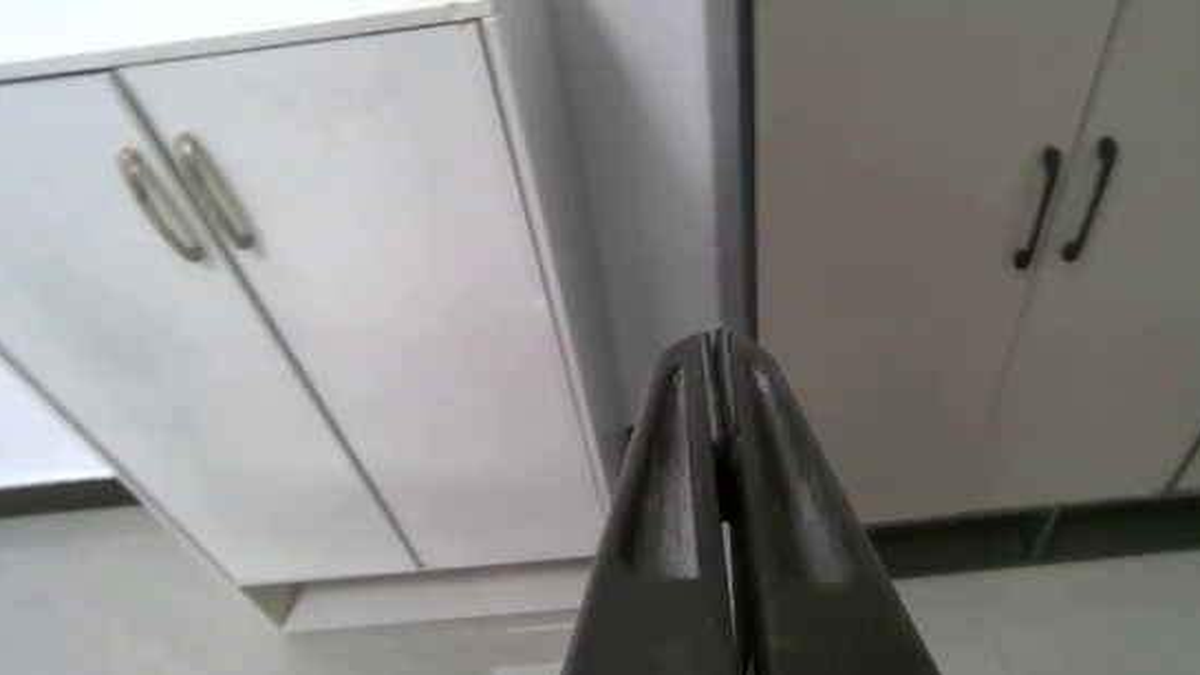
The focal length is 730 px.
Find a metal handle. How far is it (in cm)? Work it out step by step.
Position in the image: (144, 186)
Opposite edges: (122, 153), (194, 261)
Size in the image = √((194 − 122)² + (261 − 153)²) = 130 px
True size ≈ 11.0 cm
Distance from the camera = focal length × true size / size in the image = 730 × 11.0 / 130 = 61.8 cm
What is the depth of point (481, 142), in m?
0.634
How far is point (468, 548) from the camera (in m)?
1.110
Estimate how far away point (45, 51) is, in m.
0.543
